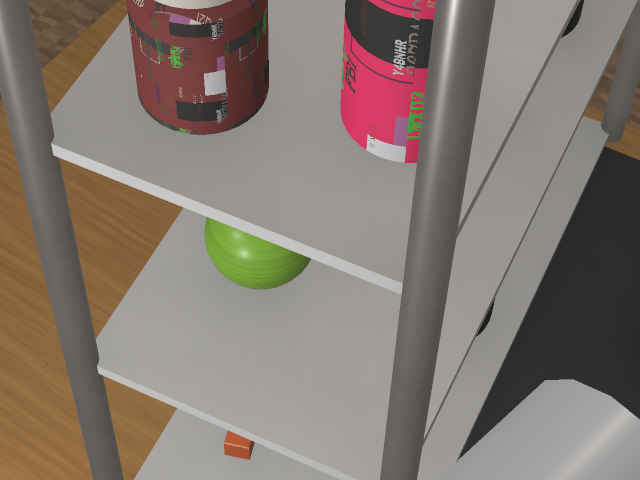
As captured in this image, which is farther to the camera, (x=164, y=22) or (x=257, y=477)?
(x=257, y=477)

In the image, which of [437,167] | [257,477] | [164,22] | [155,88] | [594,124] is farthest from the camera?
[594,124]

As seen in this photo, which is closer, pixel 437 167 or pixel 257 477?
pixel 437 167

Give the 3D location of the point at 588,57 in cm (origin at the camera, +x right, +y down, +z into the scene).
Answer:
(19.0, -12.9, 102.4)

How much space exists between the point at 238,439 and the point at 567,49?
367mm

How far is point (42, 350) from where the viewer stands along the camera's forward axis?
3.703 feet

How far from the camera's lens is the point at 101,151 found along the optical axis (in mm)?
697

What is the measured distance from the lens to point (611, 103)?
4.031 feet

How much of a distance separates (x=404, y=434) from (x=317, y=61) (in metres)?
0.195

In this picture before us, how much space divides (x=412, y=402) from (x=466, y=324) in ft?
0.606

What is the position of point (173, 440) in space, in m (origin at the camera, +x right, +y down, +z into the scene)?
(-0.109, 0.149, 1.075)

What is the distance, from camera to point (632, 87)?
3.959 feet

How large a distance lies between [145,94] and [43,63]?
1.592m

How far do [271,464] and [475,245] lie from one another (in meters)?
0.252

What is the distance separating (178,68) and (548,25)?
208 millimetres

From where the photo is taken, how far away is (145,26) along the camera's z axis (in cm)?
64.9

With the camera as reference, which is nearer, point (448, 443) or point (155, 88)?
point (155, 88)

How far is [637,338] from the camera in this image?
1.144 metres

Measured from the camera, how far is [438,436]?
108.1 cm

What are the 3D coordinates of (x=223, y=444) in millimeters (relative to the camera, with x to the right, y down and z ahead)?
(-71, 151, 1074)

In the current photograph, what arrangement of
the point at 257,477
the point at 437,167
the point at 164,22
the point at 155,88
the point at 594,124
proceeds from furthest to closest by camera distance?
the point at 594,124
the point at 257,477
the point at 155,88
the point at 164,22
the point at 437,167

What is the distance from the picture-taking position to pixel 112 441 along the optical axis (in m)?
0.947

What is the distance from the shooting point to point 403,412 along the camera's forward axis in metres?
0.724
